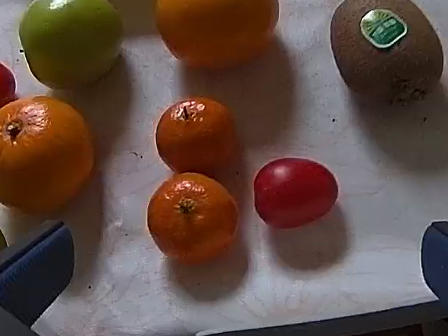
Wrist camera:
Tell me how wide the red tomato at (292, 189) is. Reply in plain English. -> It measures about 3.6 centimeters.
